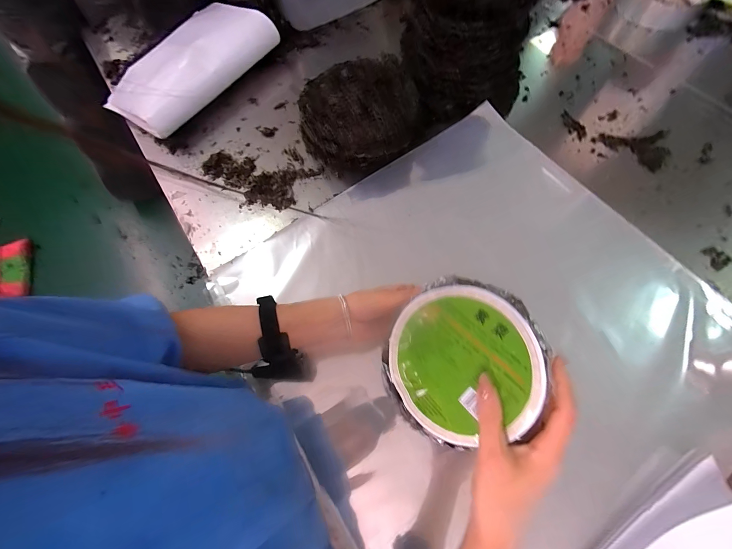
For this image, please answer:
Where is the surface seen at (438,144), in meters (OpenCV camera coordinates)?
(0.138, -0.247, 0.586)

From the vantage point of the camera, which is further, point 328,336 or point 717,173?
point 717,173

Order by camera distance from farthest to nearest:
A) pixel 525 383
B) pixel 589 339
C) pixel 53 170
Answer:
pixel 53 170, pixel 589 339, pixel 525 383

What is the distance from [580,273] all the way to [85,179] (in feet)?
6.110

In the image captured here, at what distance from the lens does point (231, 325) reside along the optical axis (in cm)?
36.8

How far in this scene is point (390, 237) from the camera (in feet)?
1.769

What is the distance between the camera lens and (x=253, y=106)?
66.8 cm

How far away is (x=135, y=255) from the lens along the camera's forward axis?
1.327 metres

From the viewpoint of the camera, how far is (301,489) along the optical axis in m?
0.278

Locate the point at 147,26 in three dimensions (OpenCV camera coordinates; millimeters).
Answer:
(-552, -625, 780)

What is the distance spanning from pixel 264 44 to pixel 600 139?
72.4 cm

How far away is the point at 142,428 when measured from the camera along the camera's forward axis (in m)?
0.215

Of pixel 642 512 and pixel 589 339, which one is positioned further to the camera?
pixel 589 339

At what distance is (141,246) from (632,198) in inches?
64.26

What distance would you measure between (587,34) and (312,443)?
1006 millimetres

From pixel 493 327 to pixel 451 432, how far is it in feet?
0.366

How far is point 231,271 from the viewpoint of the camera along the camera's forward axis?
50.4cm

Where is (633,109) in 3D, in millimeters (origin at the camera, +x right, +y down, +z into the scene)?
(522, -321, 603)

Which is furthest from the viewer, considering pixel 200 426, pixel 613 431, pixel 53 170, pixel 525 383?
pixel 53 170

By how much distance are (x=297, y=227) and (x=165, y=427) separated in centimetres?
35.4

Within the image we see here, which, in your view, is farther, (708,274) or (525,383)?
(708,274)

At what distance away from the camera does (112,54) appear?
80.9cm

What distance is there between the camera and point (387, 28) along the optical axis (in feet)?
2.391
